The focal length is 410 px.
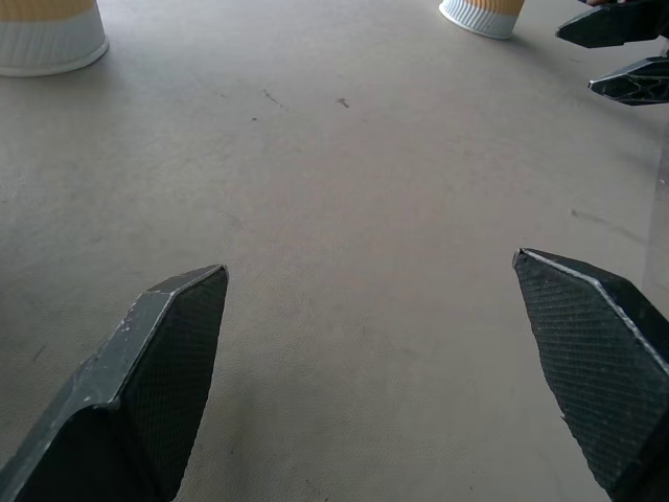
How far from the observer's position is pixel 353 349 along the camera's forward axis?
116mm

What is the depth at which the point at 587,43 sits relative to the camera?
0.289 meters

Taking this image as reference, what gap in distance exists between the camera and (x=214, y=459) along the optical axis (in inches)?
3.36

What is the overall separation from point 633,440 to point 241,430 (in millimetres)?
73

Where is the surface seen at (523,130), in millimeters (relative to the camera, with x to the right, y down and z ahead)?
(108, -72, 237)

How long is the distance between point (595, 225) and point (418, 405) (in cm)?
13.6

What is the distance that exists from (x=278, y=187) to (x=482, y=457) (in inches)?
4.21

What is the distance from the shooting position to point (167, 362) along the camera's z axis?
2.68 inches

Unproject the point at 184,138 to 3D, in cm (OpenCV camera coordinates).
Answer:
(-5.8, -4.4, 15.7)

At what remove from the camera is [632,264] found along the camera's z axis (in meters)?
0.175

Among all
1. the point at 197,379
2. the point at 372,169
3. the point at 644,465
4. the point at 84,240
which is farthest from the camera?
the point at 372,169

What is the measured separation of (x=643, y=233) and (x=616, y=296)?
0.162 metres

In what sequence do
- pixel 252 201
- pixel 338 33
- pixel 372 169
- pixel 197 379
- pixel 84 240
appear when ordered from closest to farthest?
pixel 197 379 < pixel 84 240 < pixel 252 201 < pixel 372 169 < pixel 338 33

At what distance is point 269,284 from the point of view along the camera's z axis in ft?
0.404

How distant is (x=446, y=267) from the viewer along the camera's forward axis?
14.6cm

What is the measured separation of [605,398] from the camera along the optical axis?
6.8cm

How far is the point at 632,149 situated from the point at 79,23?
0.310m

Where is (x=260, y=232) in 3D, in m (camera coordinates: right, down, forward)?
(-0.024, -0.007, 0.136)

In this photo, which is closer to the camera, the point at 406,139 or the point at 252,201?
the point at 252,201

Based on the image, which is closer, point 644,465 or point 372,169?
point 644,465

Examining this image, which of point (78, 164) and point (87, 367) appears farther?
point (78, 164)

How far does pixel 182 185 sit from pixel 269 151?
3.9 centimetres

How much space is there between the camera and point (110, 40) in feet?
0.633
